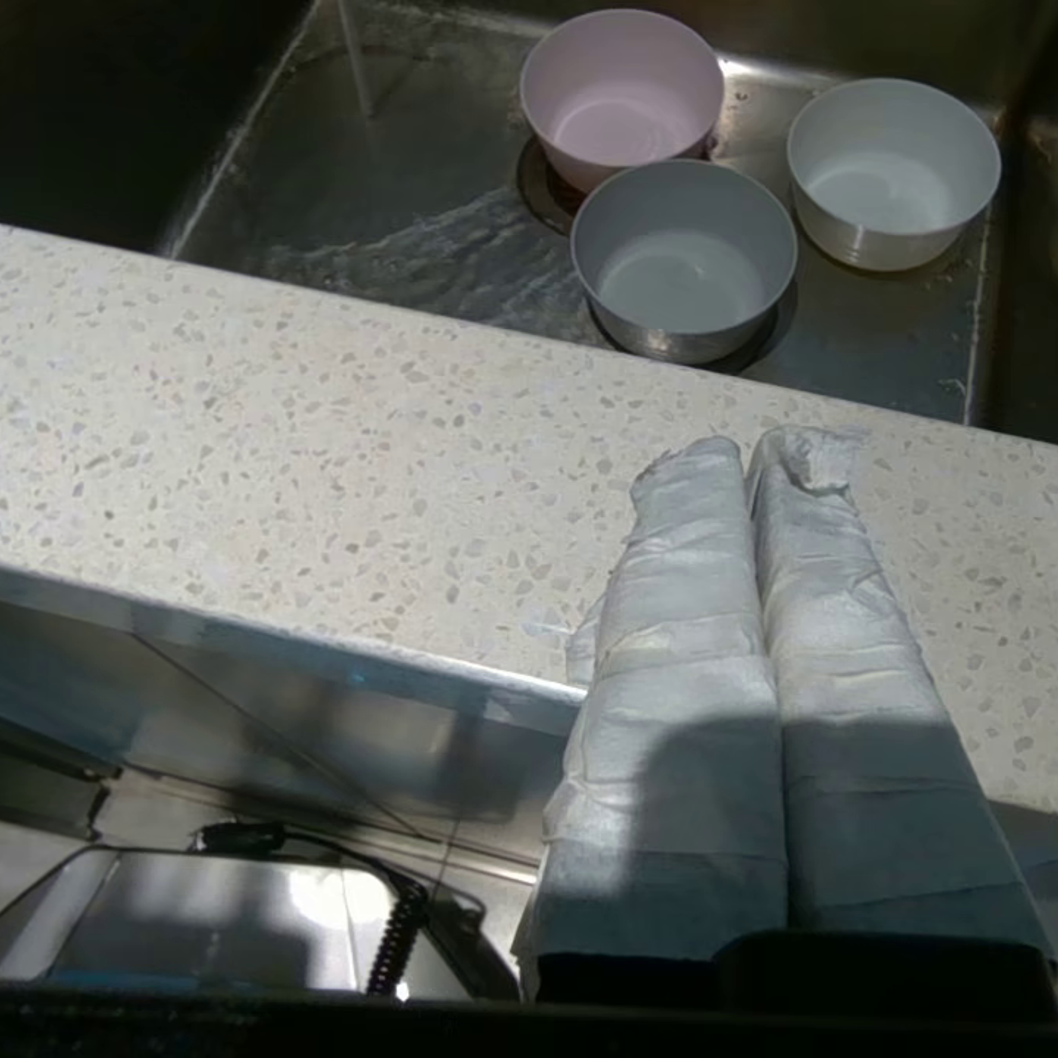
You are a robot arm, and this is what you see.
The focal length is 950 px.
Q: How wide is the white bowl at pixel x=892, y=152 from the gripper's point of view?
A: 0.119 m
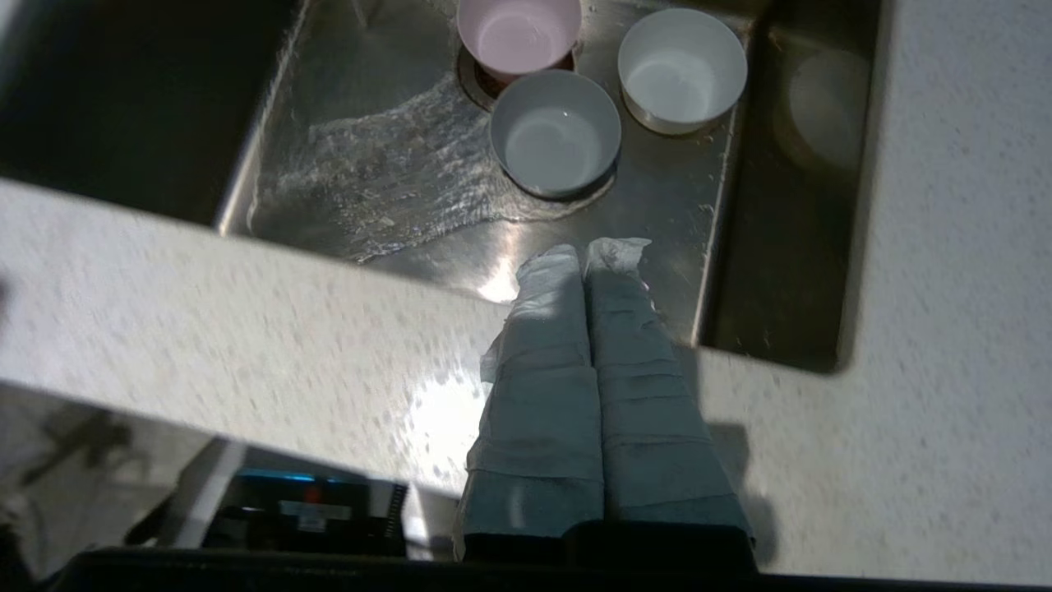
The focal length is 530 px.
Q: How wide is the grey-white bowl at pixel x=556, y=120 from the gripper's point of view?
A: 0.119 m
